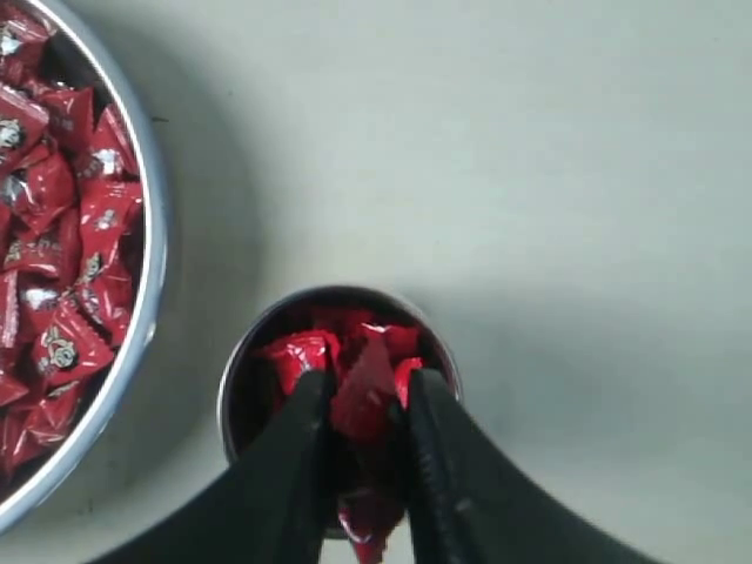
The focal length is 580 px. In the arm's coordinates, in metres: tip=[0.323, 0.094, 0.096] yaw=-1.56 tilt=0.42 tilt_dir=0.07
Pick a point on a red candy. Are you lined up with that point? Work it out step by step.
Red candy: at (68, 353)
Going straight down, the gripper lands at: (371, 411)
Error right in the picture: about -0.111 m
Error up in the picture: about 0.001 m
Picture right, in the arm's axes = (cos(yaw), sin(yaw)) = (cos(-1.56), sin(-1.56)) = (0.011, -1.000)
Picture up, in the arm's axes = (-sin(yaw), cos(yaw)) = (1.000, 0.011)
Move = error right * picture right + error up * picture up = -0.111 * (0.011, -1.000) + 0.001 * (1.000, 0.011) = (0.000, 0.111) m
Goal = tip + move = (0.323, 0.094) + (0.000, 0.111) = (0.323, 0.205) m
Distance to move = sqrt(0.000^2 + 0.111^2) = 0.111 m
Lined up (within 0.02 m)? 0.111 >= 0.02, so no
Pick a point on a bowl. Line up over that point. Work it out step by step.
Bowl: at (87, 64)
Going straight down, the gripper lands at: (371, 411)
Error right in the picture: about -0.107 m
Error up in the picture: about 0.107 m
Picture right, in the arm's axes = (cos(yaw), sin(yaw)) = (cos(-1.56), sin(-1.56)) = (0.011, -1.000)
Picture up, in the arm's axes = (-sin(yaw), cos(yaw)) = (1.000, 0.011)
Move = error right * picture right + error up * picture up = -0.107 * (0.011, -1.000) + 0.107 * (1.000, 0.011) = (0.106, 0.108) m
Goal = tip + move = (0.323, 0.094) + (0.106, 0.108) = (0.429, 0.202) m
Distance to move = sqrt(0.106^2 + 0.108^2) = 0.151 m
Lined up to begin with (within 0.02 m)? 0.151 >= 0.02, so no
